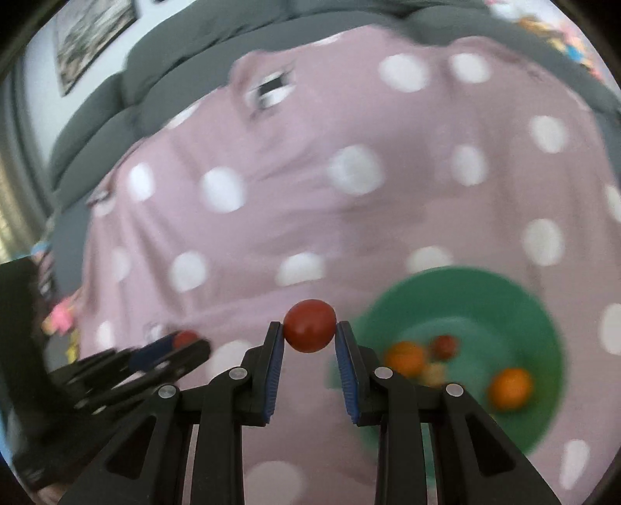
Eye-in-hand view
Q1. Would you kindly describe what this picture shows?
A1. A black robot gripper holds a small round red item in front of a sofa draped with a pink polka-dot cloth, with a green bowl of small orange and red items and another black gripper nearby.

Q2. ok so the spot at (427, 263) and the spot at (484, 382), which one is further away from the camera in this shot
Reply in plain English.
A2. The farther one is the spot at (427, 263).

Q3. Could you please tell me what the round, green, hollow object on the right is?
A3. A bowl

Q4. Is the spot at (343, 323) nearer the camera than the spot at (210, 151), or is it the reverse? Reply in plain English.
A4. That would be the spot at (343, 323).

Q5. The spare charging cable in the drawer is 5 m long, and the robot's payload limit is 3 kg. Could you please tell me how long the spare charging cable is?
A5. 5 m

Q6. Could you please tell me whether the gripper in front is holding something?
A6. Yes, it is.

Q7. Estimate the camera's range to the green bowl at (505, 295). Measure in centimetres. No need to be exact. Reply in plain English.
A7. Looks like 19 centimetres.

